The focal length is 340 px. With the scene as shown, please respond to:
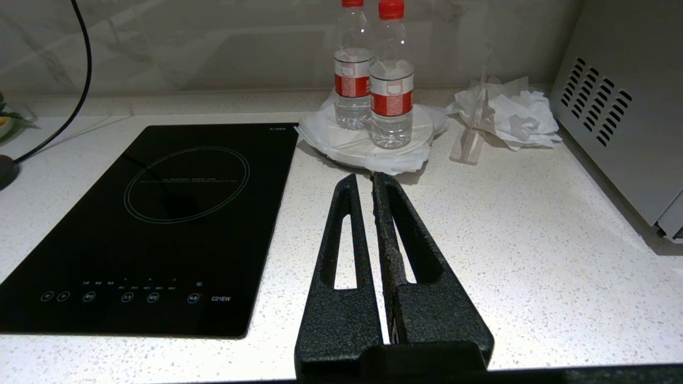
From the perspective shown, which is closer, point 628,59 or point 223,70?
point 628,59

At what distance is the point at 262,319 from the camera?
0.353 meters

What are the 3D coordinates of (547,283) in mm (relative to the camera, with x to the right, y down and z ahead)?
(224, 97, 372)

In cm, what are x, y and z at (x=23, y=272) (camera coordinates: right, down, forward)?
(-38.5, 9.4, 41.2)

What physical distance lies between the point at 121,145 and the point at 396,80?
1.661 feet

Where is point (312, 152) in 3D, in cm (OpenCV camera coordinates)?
(-5.0, -7.0, 57.7)

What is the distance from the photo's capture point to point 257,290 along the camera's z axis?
1.244ft

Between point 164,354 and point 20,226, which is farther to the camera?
point 20,226

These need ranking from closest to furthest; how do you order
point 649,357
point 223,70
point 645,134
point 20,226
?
point 649,357 → point 645,134 → point 20,226 → point 223,70

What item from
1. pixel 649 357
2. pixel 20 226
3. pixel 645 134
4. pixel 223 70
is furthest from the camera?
pixel 223 70

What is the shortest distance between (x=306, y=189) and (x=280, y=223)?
7.5 centimetres

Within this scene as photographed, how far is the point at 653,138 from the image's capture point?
0.400 m

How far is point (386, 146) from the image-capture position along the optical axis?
528mm

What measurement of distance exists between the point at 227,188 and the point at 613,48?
57.5cm

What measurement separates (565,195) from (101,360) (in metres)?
0.588

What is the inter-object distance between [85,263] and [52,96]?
513mm

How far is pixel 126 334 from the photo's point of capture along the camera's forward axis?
1.126ft

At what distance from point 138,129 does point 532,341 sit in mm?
718

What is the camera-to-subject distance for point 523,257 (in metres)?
0.400

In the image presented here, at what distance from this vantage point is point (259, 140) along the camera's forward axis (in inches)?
24.09

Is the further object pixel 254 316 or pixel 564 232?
pixel 564 232

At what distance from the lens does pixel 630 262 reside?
0.390 m

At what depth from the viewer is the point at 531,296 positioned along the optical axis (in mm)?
361
